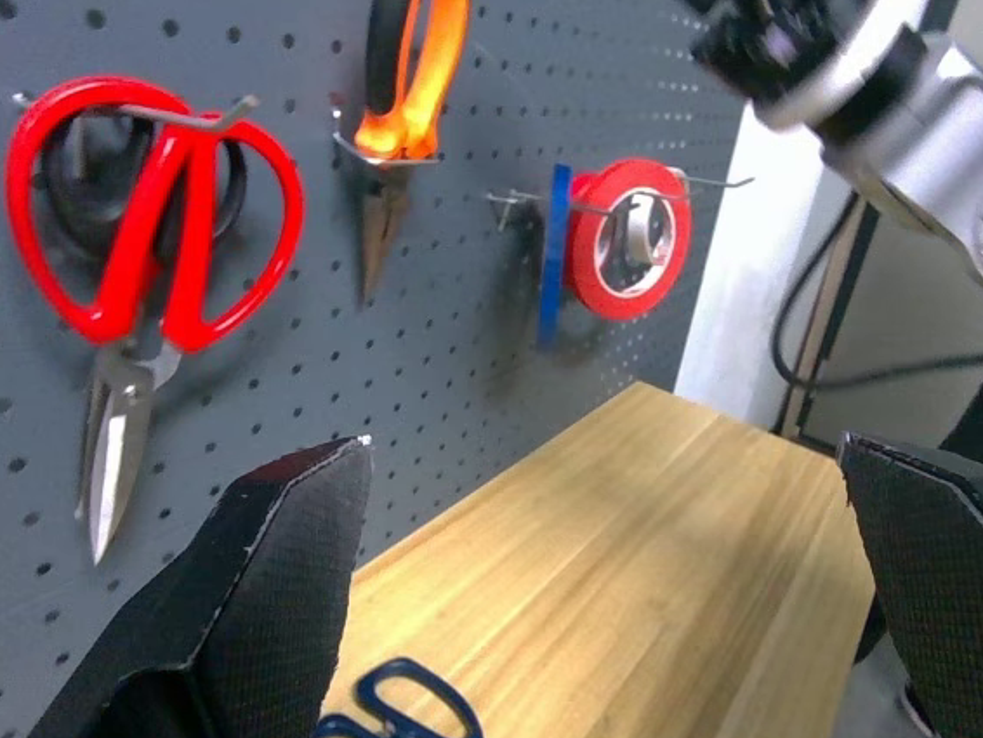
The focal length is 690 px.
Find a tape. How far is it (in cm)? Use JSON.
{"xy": [659, 252], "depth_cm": 49.9}
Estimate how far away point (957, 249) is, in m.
0.26
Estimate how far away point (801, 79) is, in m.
0.23
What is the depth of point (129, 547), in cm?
28.3
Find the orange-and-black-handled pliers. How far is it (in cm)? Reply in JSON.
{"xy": [403, 105], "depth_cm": 28.8}
